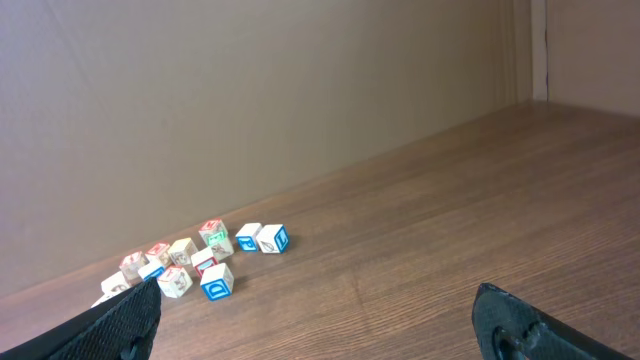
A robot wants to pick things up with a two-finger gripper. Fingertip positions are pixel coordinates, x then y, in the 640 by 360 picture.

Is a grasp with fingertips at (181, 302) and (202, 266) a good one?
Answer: No

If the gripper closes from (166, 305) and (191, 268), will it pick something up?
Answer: Yes

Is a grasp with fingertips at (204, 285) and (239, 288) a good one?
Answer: Yes

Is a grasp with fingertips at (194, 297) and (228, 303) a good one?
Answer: No

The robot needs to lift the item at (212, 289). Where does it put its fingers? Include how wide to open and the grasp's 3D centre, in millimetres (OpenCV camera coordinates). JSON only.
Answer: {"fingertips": [[195, 308], [238, 266]], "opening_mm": 76, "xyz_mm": [-128, 139, 422]}

